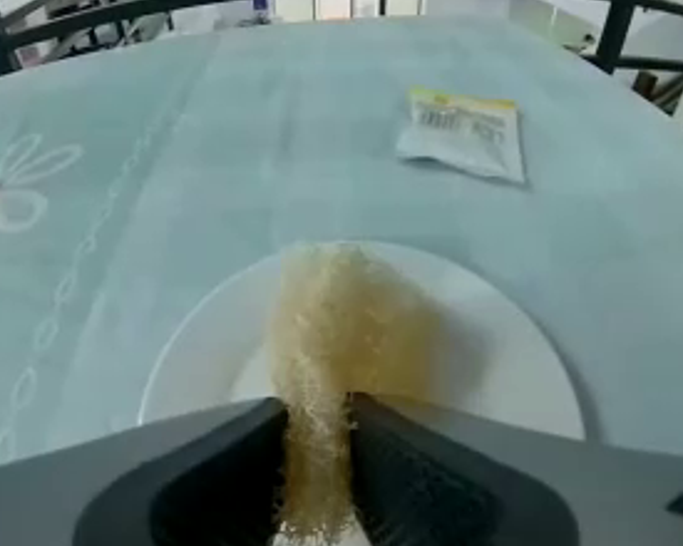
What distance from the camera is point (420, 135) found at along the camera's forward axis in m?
0.242

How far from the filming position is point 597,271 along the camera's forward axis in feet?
0.578

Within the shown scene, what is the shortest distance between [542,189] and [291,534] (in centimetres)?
22.0

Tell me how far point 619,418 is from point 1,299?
0.295 metres

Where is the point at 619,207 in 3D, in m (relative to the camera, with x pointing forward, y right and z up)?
(0.206, 0.176, 0.037)

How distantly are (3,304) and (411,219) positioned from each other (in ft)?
0.733

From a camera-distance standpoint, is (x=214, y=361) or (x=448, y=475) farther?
(x=214, y=361)

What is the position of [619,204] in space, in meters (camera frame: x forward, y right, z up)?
(0.208, 0.178, 0.039)

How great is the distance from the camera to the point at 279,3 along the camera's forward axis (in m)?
4.753

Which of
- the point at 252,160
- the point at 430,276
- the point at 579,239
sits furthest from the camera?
the point at 252,160

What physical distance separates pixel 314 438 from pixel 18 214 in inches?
9.35

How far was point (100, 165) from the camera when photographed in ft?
0.751

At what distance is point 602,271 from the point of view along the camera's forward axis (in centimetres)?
17.6

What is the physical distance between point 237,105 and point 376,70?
13.9cm

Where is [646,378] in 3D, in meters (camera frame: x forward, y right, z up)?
(0.140, 0.133, -0.049)

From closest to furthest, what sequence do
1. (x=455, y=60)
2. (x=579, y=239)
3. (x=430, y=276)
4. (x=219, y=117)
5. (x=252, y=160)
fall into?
(x=430, y=276) → (x=579, y=239) → (x=252, y=160) → (x=219, y=117) → (x=455, y=60)

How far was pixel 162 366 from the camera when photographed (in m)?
0.132

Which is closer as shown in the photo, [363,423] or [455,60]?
[363,423]

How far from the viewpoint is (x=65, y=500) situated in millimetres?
55

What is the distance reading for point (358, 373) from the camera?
12.3cm

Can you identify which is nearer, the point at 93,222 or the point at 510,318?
the point at 510,318

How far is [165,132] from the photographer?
25.5cm

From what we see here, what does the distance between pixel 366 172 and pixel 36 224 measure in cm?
21.2
